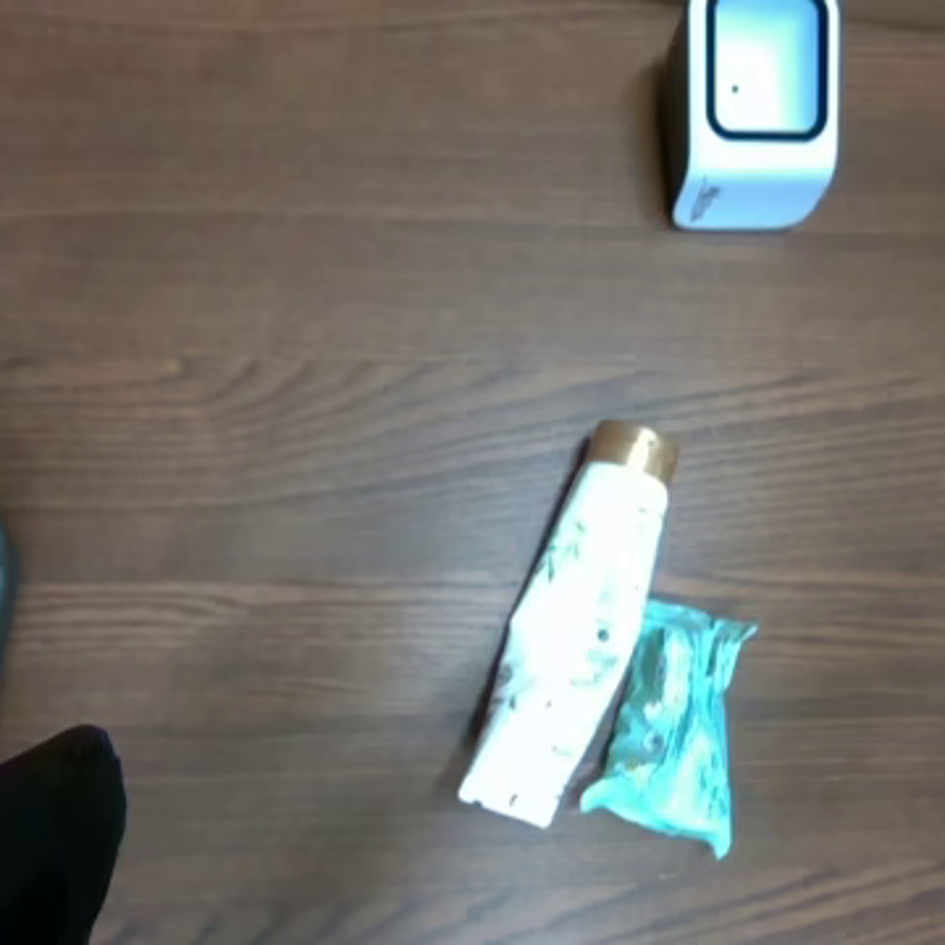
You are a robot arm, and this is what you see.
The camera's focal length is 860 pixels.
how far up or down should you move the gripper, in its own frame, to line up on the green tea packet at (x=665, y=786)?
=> Down 25.5 centimetres
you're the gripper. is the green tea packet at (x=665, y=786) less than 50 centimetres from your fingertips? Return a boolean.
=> True
